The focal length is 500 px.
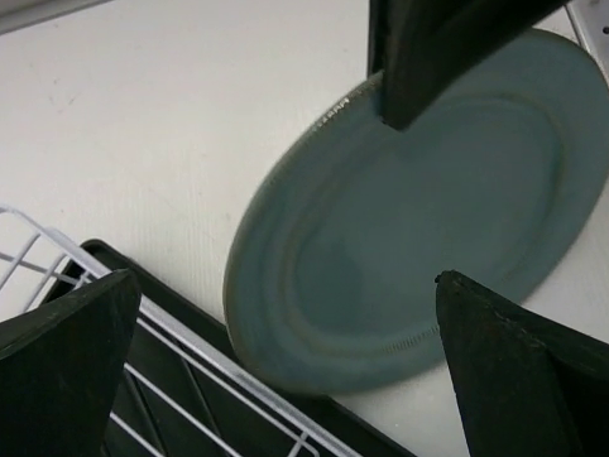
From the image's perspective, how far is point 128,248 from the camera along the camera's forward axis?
0.406 metres

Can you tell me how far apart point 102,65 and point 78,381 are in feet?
1.374

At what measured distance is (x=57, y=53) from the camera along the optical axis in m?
0.474

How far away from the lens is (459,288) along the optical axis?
0.417ft

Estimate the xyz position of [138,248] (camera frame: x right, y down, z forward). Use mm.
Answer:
(-136, 16, 405)

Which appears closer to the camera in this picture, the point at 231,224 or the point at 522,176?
the point at 522,176

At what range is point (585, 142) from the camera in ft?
0.831

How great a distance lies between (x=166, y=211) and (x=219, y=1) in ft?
0.668

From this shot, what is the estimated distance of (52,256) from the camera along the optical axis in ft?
1.370

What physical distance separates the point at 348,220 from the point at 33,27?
1.438ft

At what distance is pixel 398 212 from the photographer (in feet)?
0.805

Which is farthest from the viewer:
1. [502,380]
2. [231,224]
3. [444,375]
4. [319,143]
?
[231,224]

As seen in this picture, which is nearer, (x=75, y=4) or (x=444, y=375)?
(x=444, y=375)

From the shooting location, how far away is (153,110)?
0.436 m

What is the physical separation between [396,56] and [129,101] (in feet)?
1.120

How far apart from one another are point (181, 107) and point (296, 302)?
0.254 meters

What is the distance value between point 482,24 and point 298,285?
0.140 meters

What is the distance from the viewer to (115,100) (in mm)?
446

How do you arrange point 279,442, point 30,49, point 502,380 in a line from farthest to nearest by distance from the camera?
point 30,49, point 279,442, point 502,380

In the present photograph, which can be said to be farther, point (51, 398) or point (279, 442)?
point (279, 442)

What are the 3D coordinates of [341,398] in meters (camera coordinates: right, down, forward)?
(0.026, 0.117, 0.341)

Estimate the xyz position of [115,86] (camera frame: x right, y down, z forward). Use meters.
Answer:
(-0.173, -0.130, 0.450)

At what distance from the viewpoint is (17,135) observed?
45.8 centimetres
